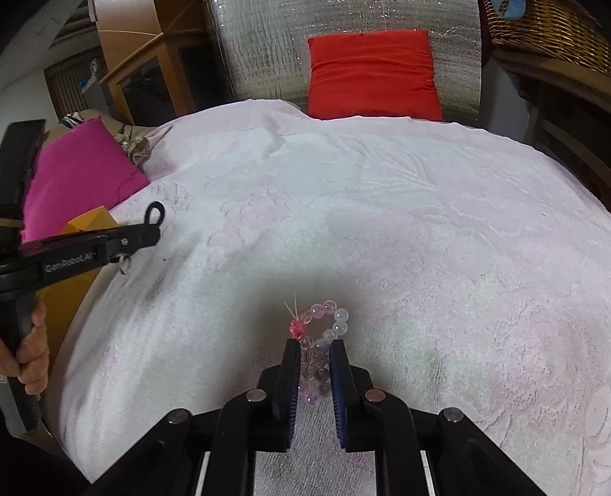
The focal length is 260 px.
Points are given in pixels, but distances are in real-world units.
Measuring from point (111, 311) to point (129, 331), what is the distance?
0.176 ft

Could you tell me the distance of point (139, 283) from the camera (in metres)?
0.252

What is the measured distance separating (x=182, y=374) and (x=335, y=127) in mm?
510

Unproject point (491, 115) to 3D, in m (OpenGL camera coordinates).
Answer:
(0.706, 0.546, -0.705)

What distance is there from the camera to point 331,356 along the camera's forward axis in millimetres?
102

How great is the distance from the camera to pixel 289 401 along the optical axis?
0.231 feet

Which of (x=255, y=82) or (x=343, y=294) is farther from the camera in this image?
(x=255, y=82)

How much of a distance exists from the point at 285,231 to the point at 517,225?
9.86 inches

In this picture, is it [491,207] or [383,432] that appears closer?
[383,432]

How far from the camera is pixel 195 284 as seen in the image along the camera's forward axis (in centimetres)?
22.9

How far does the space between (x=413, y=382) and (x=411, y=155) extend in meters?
0.323

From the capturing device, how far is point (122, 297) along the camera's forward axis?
0.783 ft

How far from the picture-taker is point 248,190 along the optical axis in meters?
0.337

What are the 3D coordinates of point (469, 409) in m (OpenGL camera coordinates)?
(0.099, -0.093, -0.106)

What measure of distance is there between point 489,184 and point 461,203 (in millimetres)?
81

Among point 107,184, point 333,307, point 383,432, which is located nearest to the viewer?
point 383,432

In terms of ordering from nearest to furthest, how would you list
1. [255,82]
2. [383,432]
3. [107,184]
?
[383,432]
[107,184]
[255,82]

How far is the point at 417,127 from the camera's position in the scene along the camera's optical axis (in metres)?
0.457

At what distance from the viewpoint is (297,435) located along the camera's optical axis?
0.393 feet

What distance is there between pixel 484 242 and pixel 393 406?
19.7 cm

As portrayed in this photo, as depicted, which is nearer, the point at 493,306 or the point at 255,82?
the point at 493,306

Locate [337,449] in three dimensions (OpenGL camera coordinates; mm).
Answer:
(18, -112, -110)

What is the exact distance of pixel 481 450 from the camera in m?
0.040
